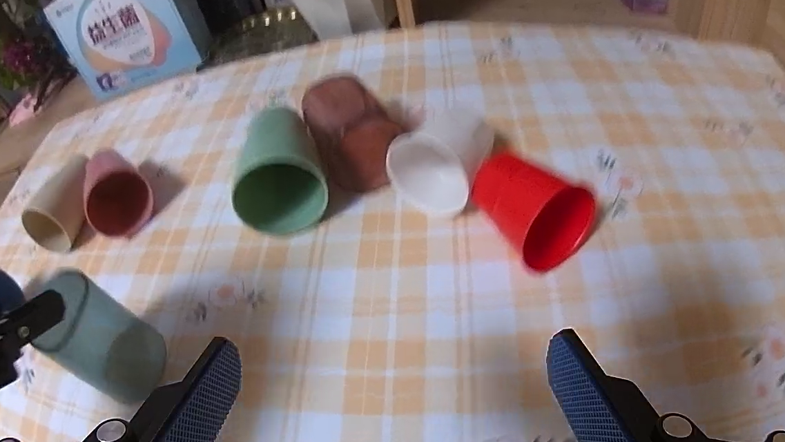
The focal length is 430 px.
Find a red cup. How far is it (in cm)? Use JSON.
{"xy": [536, 210], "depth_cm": 23.1}
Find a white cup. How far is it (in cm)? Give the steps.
Location: (433, 163)
Endpoints: (414, 206), (458, 107)
Size in the image = √((458 − 414)² + (206 − 107)²) = 108 px
Real size ≈ 8.1 cm
Depth = focal length × real size ÷ size in the image = 430 × 8.1 ÷ 108 = 32.2 cm
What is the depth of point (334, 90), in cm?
33.3
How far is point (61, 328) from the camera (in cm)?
19.7
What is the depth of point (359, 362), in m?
0.26
